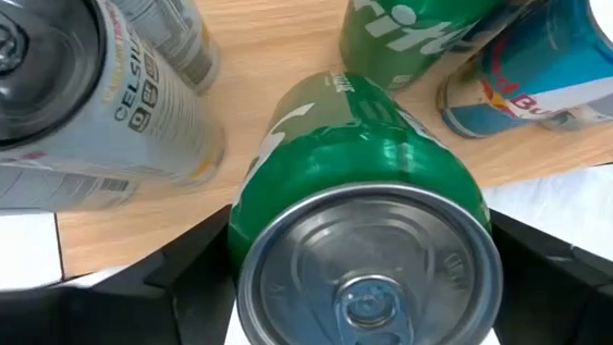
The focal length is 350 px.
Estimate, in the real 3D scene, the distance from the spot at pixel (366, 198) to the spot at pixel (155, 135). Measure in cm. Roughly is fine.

around 9 cm

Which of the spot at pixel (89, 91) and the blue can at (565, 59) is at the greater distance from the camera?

the blue can at (565, 59)

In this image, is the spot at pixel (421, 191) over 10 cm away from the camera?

no

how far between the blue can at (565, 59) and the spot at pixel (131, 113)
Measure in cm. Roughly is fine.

around 16 cm

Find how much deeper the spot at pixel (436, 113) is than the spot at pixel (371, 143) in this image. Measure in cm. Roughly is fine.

around 17 cm

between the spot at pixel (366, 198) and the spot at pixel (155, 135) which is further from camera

the spot at pixel (155, 135)

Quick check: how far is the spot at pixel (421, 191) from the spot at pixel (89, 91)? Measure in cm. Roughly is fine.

around 8 cm

